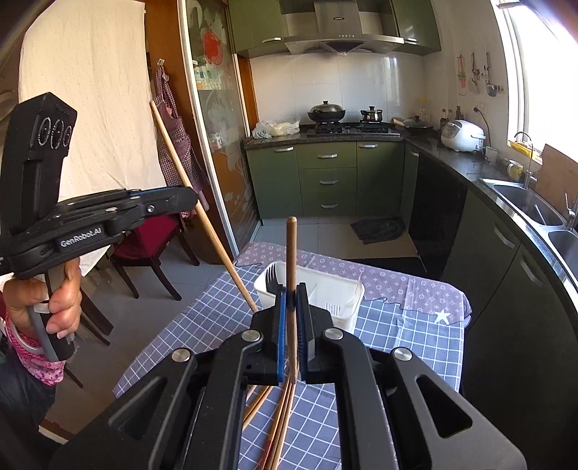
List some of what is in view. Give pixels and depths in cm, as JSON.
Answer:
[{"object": "utensil holder", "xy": [336, 289], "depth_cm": 30.4}, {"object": "dark fork", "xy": [271, 277], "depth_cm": 33.4}, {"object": "checked tablecloth", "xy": [397, 325], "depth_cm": 37.0}]

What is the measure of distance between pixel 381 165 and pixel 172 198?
1765 mm

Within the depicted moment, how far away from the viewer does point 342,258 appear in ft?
5.318

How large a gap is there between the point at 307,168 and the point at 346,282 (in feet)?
5.108

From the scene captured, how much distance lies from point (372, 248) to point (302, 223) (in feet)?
2.278

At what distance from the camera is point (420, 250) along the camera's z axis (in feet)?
4.546

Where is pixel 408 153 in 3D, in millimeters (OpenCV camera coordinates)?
(912, -640, 1408)

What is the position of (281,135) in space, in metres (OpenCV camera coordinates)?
(-0.051, -0.891, 1.774)

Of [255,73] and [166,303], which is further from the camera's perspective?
[255,73]

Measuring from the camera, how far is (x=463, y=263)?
0.800 metres

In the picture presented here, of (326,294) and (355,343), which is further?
(326,294)

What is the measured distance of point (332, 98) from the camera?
178.1 cm

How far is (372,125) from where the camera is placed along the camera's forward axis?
64.62 inches

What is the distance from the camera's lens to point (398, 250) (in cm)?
158.5

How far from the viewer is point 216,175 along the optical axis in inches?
50.85

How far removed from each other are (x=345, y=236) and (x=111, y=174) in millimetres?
1716

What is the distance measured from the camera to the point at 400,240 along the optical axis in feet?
5.485

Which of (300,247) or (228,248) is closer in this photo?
(228,248)
